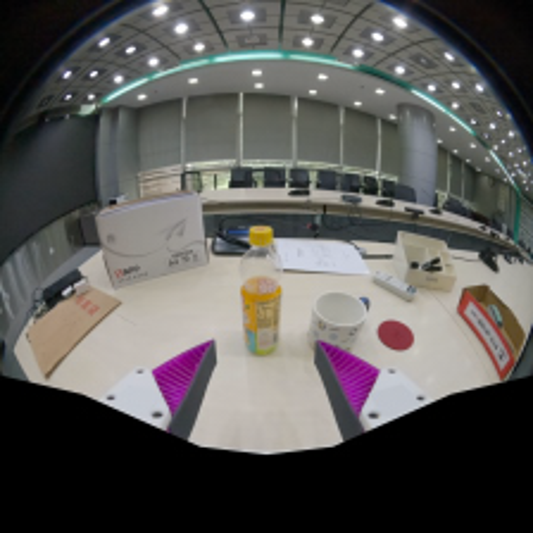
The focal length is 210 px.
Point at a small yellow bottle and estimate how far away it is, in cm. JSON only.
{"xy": [262, 270], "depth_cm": 26.5}
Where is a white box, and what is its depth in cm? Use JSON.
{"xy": [410, 246], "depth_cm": 55.3}
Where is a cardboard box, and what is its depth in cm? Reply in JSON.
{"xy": [146, 239], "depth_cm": 49.3}
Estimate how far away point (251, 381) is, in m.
0.287
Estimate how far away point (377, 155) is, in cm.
501.0
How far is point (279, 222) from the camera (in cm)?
190.8
